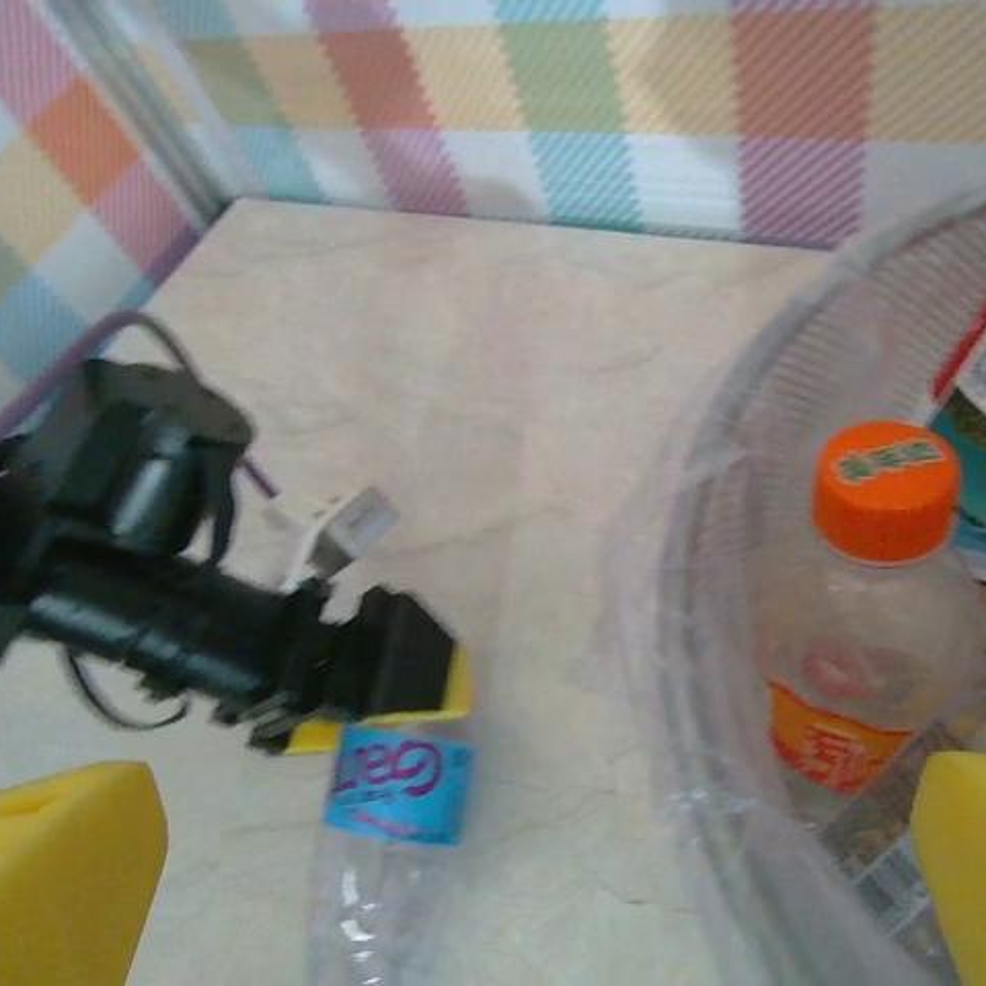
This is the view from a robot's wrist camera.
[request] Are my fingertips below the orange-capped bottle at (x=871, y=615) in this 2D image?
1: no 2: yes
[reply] 2
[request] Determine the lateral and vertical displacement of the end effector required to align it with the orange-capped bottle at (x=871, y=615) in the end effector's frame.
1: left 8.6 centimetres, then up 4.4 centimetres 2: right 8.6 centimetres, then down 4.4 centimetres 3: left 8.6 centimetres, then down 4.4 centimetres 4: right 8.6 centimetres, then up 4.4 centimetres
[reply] 2
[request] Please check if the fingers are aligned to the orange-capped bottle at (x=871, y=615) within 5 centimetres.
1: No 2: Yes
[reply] 1
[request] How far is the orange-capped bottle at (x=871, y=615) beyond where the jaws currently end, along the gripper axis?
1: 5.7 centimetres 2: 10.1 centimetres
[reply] 2
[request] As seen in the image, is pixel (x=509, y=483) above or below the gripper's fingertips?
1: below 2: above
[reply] 2
